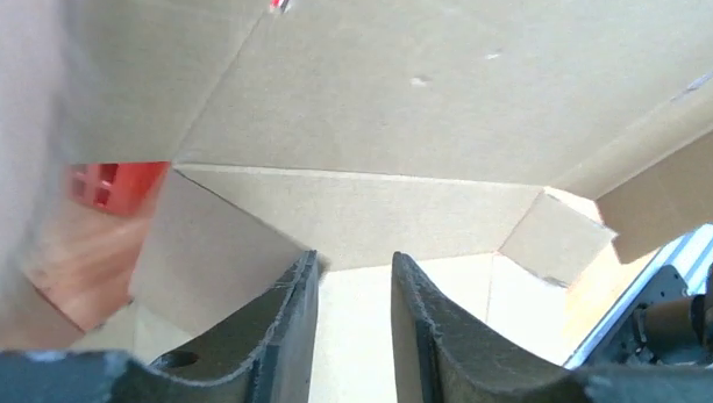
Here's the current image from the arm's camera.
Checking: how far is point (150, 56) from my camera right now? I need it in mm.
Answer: 106
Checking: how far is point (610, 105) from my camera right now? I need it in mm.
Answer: 246
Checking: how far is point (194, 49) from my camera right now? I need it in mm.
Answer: 110
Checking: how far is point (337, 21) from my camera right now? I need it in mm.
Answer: 123
